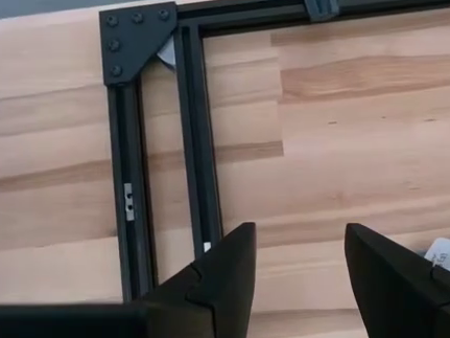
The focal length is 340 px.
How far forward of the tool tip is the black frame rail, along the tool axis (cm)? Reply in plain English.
The along-axis distance from the fingertips to the black frame rail works out to 18.9 cm.
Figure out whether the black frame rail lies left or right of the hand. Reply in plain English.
Relative to the gripper, the black frame rail is on the left.
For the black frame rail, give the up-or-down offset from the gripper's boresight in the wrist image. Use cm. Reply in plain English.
The gripper's vertical error to the black frame rail, expressed in its own frame, is 7.9 cm up.
